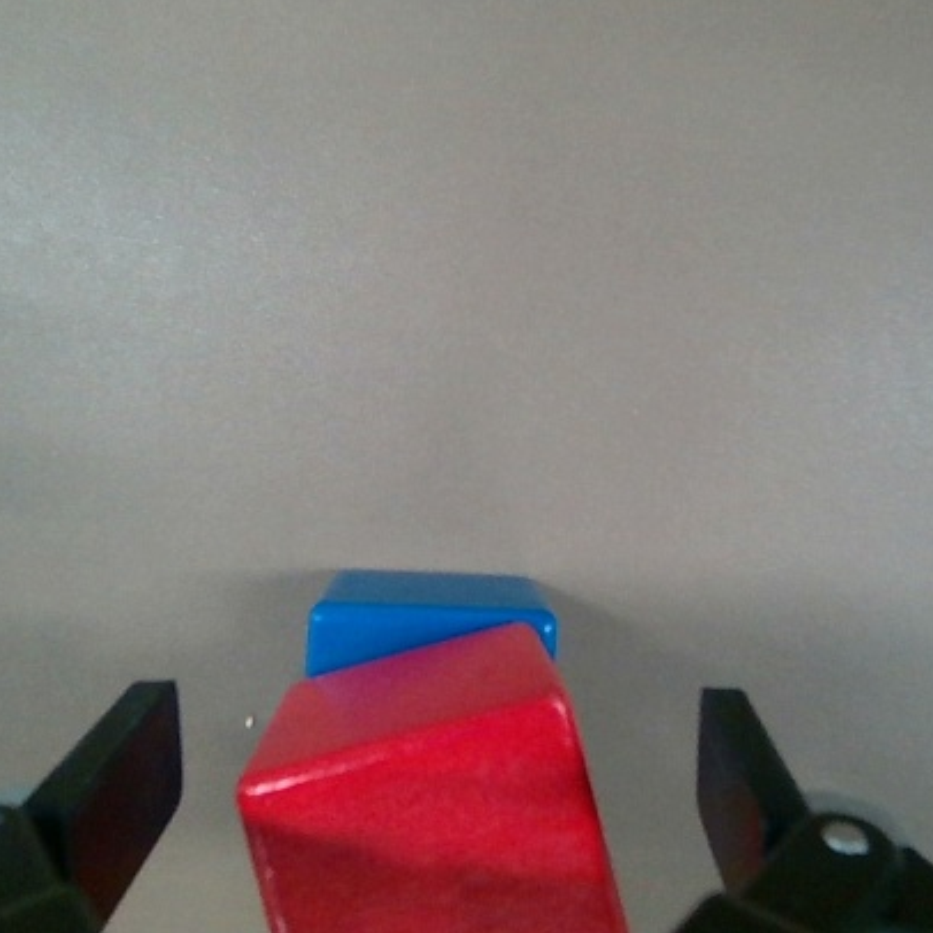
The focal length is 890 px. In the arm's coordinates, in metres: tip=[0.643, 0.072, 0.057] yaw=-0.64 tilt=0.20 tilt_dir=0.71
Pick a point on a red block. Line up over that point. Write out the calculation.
Red block: at (430, 798)
Where the gripper would land: (448, 711)
Error right in the picture ≈ -0.002 m
Error up in the picture ≈ -0.005 m
Picture right, in the arm's axes = (cos(yaw), sin(yaw)) = (cos(-0.64), sin(-0.64)) = (0.802, -0.597)
Picture up, in the arm's axes = (-sin(yaw), cos(yaw)) = (0.597, 0.802)
Move = error right * picture right + error up * picture up = -0.002 * (0.802, -0.597) + (-0.005) * (0.597, 0.802) = (-0.005, -0.003) m
New position = tip + move = (0.643, 0.072) + (-0.005, -0.003) = (0.638, 0.069) m
Length of the move = sqrt((-0.005)^2 + (-0.003)^2) = 0.006 m
Lined up to begin with (within 0.02 m)? 0.006 < 0.02, so yes
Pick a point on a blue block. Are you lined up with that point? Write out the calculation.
Blue block: at (430, 621)
Where the gripper would land: (448, 711)
Error right in the picture ≈ -0.004 m
Error up in the picture ≈ 0.013 m
Picture right, in the arm's axes = (cos(yaw), sin(yaw)) = (cos(-0.64), sin(-0.64)) = (0.802, -0.597)
Picture up, in the arm's axes = (-sin(yaw), cos(yaw)) = (0.597, 0.802)
Move = error right * picture right + error up * picture up = -0.004 * (0.802, -0.597) + 0.013 * (0.597, 0.802) = (0.005, 0.013) m
New position = tip + move = (0.643, 0.072) + (0.005, 0.013) = (0.648, 0.085) m
Length of the move = sqrt(0.005^2 + 0.013^2) = 0.014 m
Lined up (within 0.02 m)? 0.014 < 0.02, so yes
